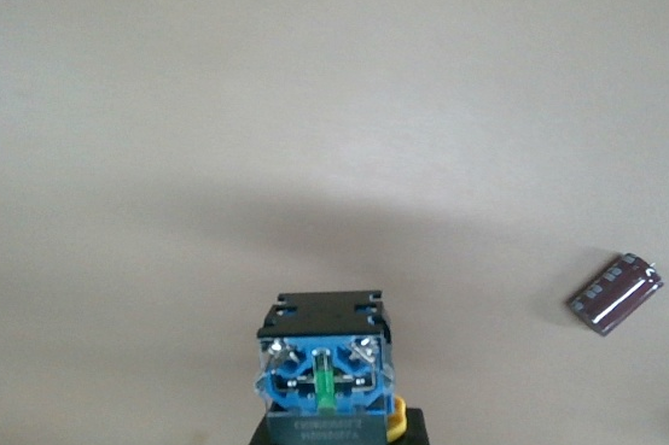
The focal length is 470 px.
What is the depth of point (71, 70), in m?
0.30
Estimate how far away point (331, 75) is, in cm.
29.8
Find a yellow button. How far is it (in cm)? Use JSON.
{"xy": [326, 427], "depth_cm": 12.9}
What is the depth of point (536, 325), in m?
0.32
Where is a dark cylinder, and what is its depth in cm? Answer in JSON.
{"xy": [612, 292], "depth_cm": 29.7}
